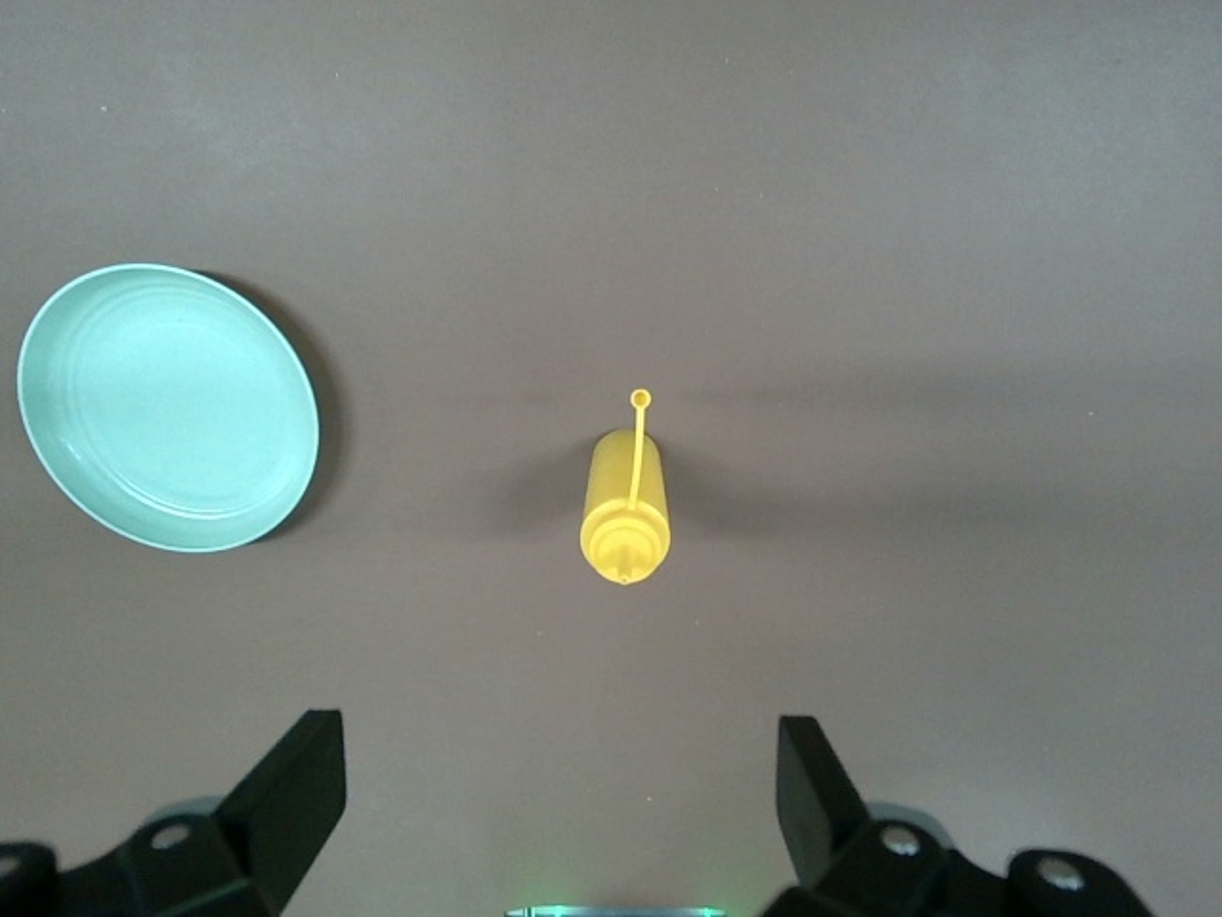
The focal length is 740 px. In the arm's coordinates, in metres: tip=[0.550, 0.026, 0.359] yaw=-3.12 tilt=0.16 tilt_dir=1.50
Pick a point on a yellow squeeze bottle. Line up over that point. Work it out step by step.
Yellow squeeze bottle: at (625, 526)
Where the gripper would land: (602, 403)
Error right in the image: about 0.014 m
Error up in the image: about -0.033 m
Image right, in the arm's axes = (cos(yaw), sin(yaw)) = (cos(-3.12), sin(-3.12)) = (-1.000, -0.022)
Image up, in the arm's axes = (-sin(yaw), cos(yaw)) = (0.022, -1.000)
Move = error right * image right + error up * image up = 0.014 * (-1.000, -0.022) + (-0.033) * (0.022, -1.000) = (-0.015, 0.033) m
New position = tip + move = (0.550, 0.026) + (-0.015, 0.033) = (0.535, 0.059) m
Length of the move = sqrt((-0.015)^2 + 0.033^2) = 0.036 m
Lined up to begin with (within 0.02 m)? 0.036 >= 0.02, so no
